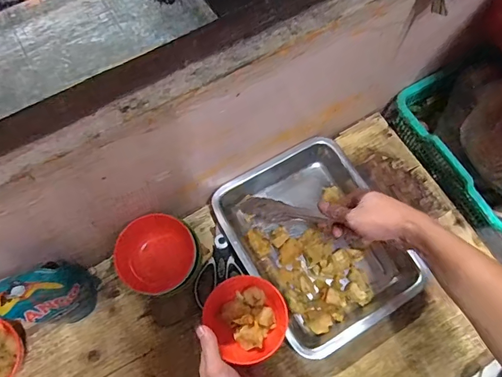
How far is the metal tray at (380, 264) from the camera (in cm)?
64.1
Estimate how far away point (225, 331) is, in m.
0.515
